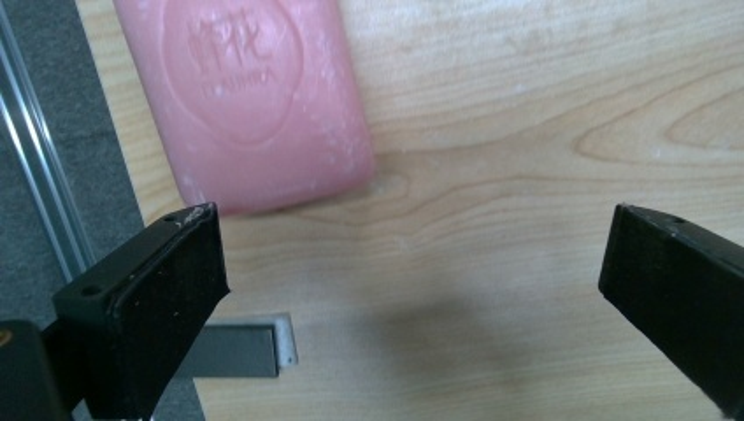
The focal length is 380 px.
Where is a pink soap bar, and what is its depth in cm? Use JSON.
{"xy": [244, 97], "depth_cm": 9.1}
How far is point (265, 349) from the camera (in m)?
0.14
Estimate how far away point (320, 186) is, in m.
0.10
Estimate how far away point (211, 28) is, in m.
0.09
